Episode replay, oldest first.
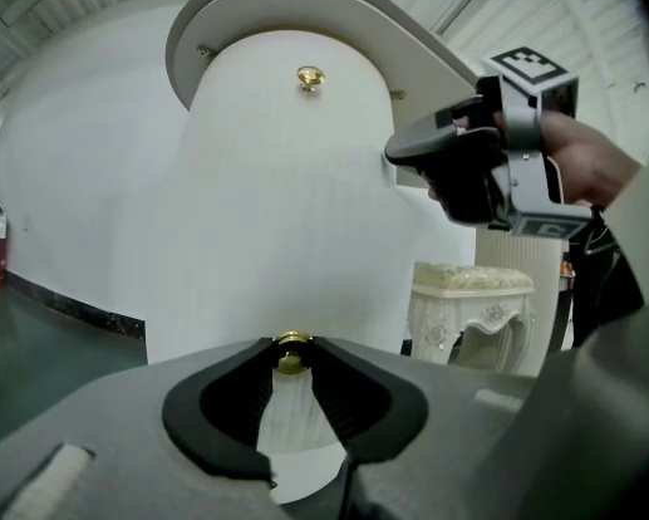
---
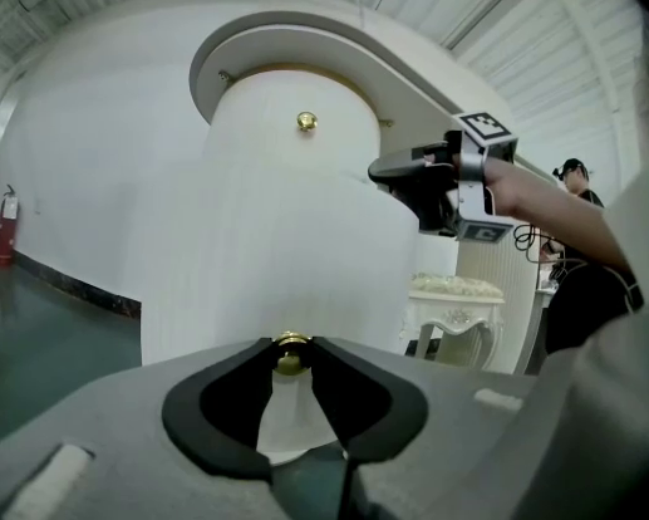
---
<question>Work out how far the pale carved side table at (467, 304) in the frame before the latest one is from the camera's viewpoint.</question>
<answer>The depth is 10.0 inches.</answer>
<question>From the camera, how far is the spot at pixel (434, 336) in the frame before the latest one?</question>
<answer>The camera is 9.1 inches from the spot at pixel (434, 336) in the frame before the latest one.</answer>
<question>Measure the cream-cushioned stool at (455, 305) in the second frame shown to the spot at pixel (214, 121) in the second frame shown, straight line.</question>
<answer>Approximately 22.3 inches.</answer>
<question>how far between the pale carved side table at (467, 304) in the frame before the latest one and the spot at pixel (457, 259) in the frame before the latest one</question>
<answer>~28.8 inches</answer>
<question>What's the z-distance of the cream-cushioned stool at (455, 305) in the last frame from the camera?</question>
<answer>Approximately 13.7 inches.</answer>
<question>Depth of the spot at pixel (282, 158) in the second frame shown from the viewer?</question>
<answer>Roughly 8.3 inches.</answer>
